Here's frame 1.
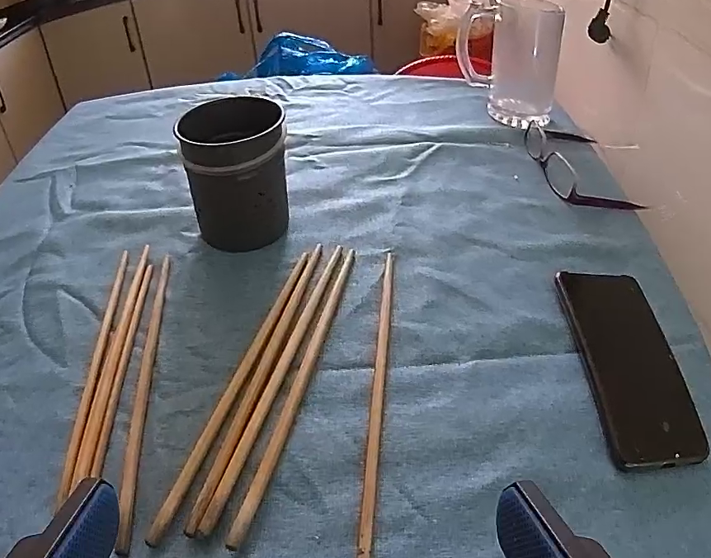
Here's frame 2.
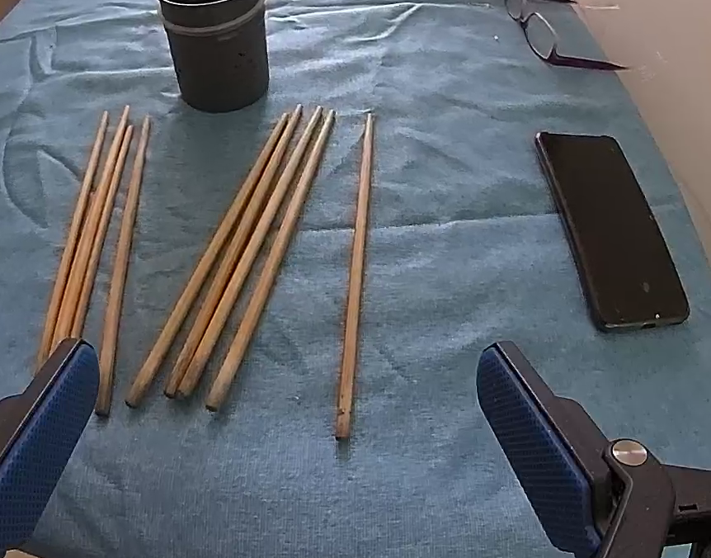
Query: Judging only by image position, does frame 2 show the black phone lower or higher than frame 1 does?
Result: higher
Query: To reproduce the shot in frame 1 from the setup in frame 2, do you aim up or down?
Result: up
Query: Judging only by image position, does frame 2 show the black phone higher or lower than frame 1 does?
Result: higher
